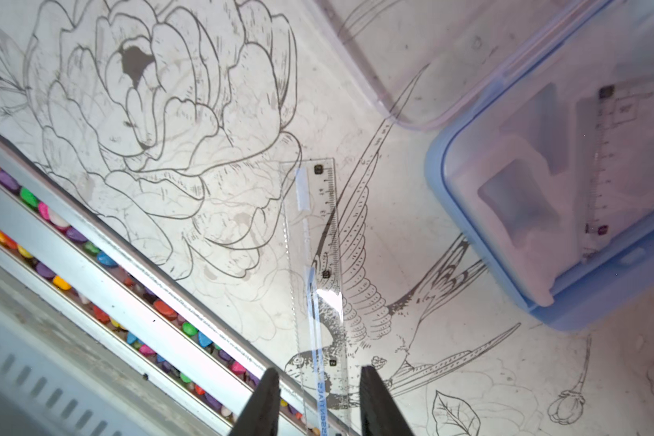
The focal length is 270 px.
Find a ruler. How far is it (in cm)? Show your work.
Location: (309, 208)
Endpoints: (292, 303), (342, 300)
Size in pixels = √((342 − 292)² + (303 − 300)²) = 50 px
Actual size ≈ 2.7 cm
Distance from the camera = focal length × actual size ÷ size in pixels = 270 × 2.7 ÷ 50 = 14.6 cm
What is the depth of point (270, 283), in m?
0.144
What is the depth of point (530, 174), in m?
0.106
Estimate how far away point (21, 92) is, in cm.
12.8
